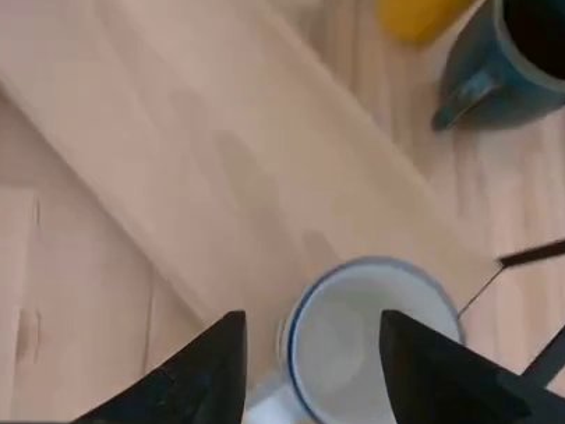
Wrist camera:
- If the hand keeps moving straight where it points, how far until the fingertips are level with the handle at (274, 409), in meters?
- 0.07 meters
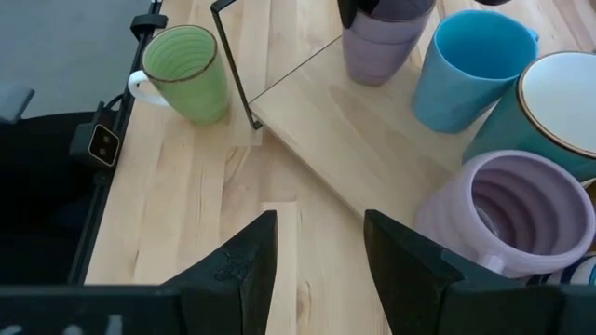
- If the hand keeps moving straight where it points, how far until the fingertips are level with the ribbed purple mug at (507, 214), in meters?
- 0.14 meters
